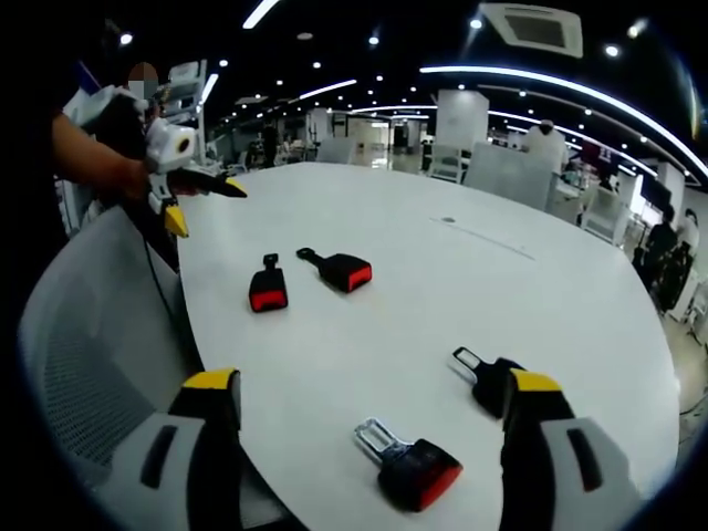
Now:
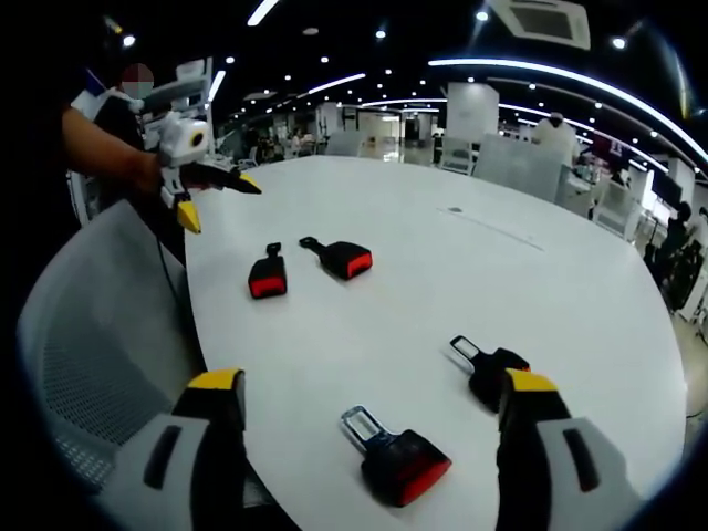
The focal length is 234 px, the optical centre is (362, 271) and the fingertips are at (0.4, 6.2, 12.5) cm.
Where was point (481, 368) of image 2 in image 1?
[483, 378]
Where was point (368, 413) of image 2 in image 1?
[381, 425]
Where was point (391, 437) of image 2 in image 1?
[404, 447]
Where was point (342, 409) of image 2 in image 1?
[354, 423]
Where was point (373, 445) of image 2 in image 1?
[388, 456]
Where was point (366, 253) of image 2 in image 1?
[366, 266]
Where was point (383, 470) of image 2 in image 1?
[399, 479]
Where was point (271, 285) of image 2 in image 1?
[272, 298]
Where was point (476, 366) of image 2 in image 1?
[478, 376]
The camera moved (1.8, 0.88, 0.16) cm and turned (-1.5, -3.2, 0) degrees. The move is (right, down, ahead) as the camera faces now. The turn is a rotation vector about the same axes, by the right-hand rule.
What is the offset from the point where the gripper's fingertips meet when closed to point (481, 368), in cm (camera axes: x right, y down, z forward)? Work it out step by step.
Match in image 1: (483, 378)
Lens distortion: too large to triangulate
Depth ≈ 17.5 cm
Right of the camera ≈ 10.6 cm
Down from the camera ≈ 8.6 cm
Offset = (right, down, depth) - fingertips = (10.6, 8.6, 17.5) - (0.4, 6.2, 12.5) = (10.2, 2.4, 5.0) cm
Would closing now pinch that exact spot? no
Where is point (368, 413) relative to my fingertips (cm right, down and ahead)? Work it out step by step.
Match in image 1: (381, 425)
Lens distortion: large, but it has little effect on this depth
With the camera's turn undone = (381, 425) rotated by (1.5, 3.2, 0) degrees = (394, 417)
Shift in x = 394 - 368 = 26 px
Pixels from centre = 394 - 362 = 32 px
Depth = (focal length × move right - pixels from centre × move ahead) / shift = (234 × 1.8 - 32 × 0.16) / 26 = (421.2 - 5.12) / 26 = 416.08 / 26 = 16.0 cm
Right of the camera ≈ 0.5 cm
Down from the camera ≈ 11.2 cm
Offset = (right, down, depth) - fingertips = (0.5, 11.2, 16.0) - (0.4, 6.2, 12.5) = (0.1, 5.0, 3.5) cm
Would closing now pinch that exact spot? no
